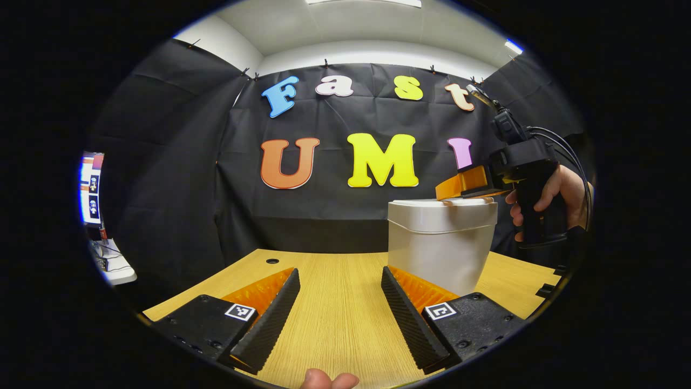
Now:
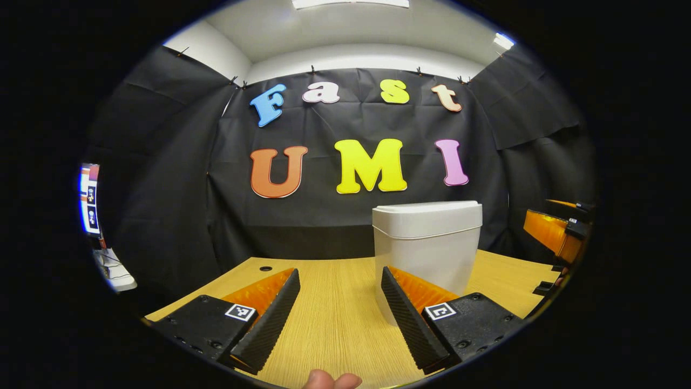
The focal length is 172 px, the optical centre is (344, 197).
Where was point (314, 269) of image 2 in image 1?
[322, 263]
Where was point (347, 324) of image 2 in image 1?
[356, 320]
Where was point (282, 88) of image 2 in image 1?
[294, 80]
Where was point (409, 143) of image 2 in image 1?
[422, 140]
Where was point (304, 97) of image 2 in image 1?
[317, 90]
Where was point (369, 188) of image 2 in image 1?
[381, 182]
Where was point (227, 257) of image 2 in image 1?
[233, 248]
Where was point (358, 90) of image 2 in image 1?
[371, 85]
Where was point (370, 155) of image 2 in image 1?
[383, 150]
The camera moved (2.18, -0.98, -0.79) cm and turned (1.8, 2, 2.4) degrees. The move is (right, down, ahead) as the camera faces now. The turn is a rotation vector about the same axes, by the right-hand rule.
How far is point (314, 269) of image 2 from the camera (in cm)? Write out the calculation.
Match in image 1: (322, 263)
Lens distortion: too large to triangulate
Depth by eye ≈ 63.0 cm
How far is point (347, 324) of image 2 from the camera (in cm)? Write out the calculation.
Match in image 1: (356, 320)
Lens distortion: too large to triangulate
Depth by eye ≈ 28.3 cm
